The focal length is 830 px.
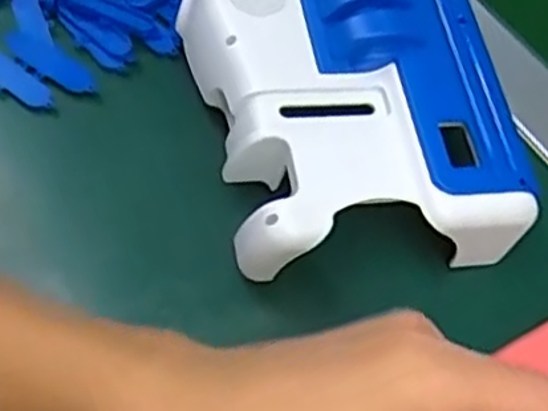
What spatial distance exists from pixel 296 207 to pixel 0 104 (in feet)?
0.613

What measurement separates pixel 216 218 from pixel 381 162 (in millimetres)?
83

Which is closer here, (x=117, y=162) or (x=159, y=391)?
(x=159, y=391)

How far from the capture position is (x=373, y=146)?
38.0cm

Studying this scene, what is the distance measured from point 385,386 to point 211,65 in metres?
0.217

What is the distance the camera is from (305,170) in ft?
1.215

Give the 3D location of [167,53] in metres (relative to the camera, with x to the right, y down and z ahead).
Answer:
(-0.059, -0.085, 0.465)

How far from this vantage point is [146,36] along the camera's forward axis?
466 millimetres

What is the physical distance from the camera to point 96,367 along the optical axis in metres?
0.271

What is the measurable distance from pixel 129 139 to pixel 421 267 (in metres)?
0.160

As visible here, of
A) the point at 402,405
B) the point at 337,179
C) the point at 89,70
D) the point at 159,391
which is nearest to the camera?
the point at 402,405

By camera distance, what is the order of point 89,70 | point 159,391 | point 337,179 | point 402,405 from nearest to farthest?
1. point 402,405
2. point 159,391
3. point 337,179
4. point 89,70

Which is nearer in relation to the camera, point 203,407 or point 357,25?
point 203,407

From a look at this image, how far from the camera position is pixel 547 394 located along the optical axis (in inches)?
9.37

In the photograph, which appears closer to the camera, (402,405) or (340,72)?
(402,405)

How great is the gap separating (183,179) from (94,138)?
0.186 feet

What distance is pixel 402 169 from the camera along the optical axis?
1.226 ft

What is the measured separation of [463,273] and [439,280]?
0.042 ft

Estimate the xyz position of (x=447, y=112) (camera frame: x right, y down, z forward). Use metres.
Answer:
(0.079, -0.043, 0.385)

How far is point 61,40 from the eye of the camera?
462mm

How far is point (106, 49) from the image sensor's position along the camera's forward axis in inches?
18.04

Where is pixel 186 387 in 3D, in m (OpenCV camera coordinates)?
(-0.028, 0.058, 0.262)

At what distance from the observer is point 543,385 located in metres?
0.238
